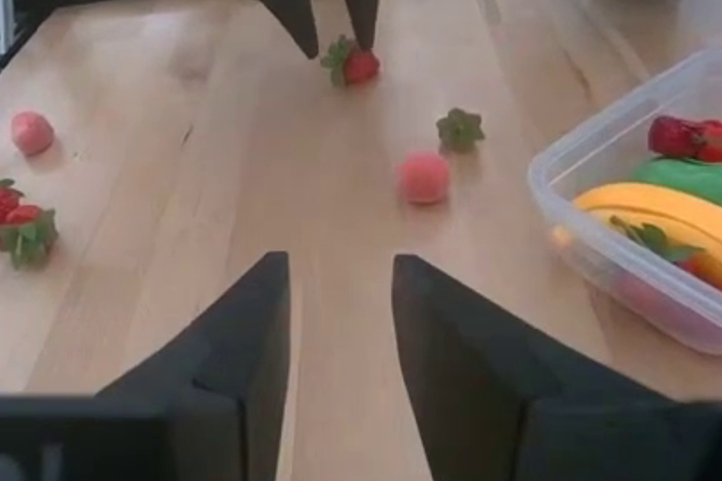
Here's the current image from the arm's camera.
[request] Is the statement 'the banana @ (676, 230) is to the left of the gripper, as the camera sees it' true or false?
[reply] false
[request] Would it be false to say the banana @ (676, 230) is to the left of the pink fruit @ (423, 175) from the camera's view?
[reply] yes
